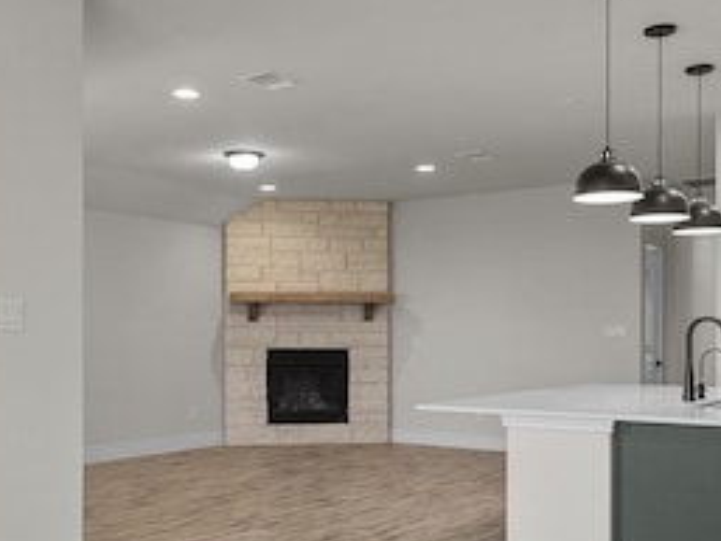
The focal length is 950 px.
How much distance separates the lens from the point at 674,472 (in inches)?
140

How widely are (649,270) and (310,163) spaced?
3.63 meters

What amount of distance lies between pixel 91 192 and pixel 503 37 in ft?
15.8

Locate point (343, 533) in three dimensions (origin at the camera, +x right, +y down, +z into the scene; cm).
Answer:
(-10, 158, 561)

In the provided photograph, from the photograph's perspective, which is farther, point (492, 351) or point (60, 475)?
point (492, 351)

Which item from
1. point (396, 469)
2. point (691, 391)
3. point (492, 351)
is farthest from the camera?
point (492, 351)

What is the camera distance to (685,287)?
394 inches

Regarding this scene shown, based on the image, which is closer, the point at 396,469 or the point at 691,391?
the point at 691,391

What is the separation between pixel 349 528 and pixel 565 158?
13.2ft

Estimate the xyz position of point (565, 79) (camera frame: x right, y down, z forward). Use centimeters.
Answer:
(121, -113, 584)

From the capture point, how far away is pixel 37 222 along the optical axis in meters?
3.79

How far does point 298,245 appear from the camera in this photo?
10.4 metres

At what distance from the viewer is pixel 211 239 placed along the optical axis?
10292 millimetres

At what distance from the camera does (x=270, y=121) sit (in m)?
6.87

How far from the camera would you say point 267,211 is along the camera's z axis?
33.8 feet

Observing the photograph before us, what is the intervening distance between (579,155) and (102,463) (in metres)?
5.08

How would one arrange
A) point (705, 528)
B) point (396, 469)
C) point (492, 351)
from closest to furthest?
point (705, 528) → point (396, 469) → point (492, 351)

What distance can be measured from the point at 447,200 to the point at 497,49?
5222 millimetres

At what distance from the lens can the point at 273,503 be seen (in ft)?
21.8

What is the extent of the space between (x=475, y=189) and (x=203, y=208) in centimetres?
280

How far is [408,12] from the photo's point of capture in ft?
15.3

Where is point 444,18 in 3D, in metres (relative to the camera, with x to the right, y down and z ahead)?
(0.40, -1.21, 4.73)

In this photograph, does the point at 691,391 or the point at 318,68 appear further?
the point at 318,68
